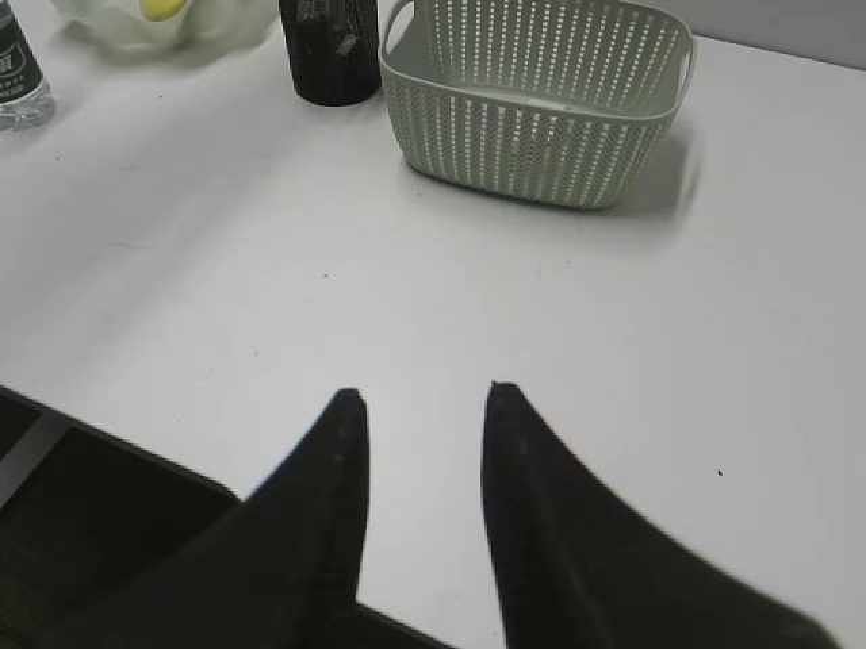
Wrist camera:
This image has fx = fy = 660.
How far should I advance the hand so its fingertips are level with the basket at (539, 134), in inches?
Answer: Roughly 12.9 inches
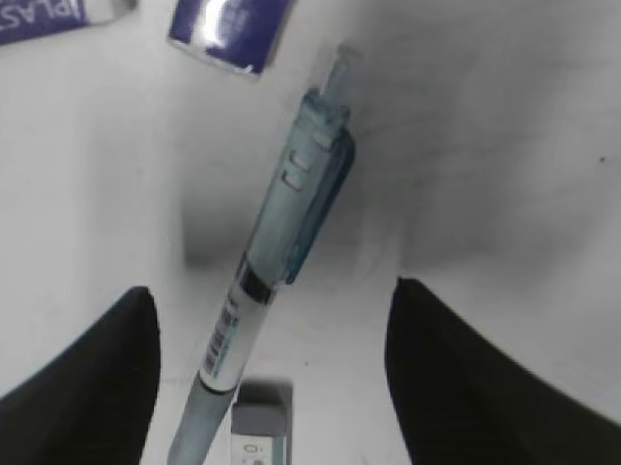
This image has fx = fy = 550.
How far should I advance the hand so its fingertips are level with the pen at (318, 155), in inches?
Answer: Roughly 0.5 inches
